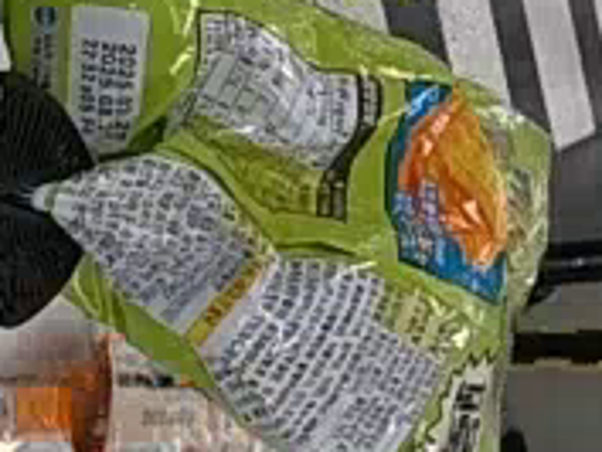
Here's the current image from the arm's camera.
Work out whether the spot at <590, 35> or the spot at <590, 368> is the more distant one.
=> The spot at <590, 35>
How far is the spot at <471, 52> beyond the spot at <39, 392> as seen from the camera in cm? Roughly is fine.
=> Roughly 208 cm
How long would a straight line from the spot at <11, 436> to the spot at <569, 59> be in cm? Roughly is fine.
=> Roughly 323 cm
